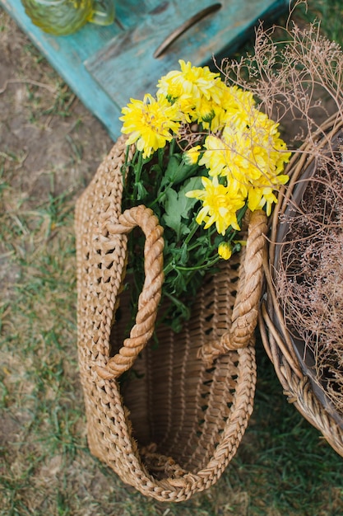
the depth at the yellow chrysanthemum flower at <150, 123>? 92.1 centimeters or so.
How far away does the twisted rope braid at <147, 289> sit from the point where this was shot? 93.8 centimeters, roughly.
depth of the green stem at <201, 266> That's 99.4 centimeters.
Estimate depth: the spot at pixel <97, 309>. It's about 102.5 centimeters away.
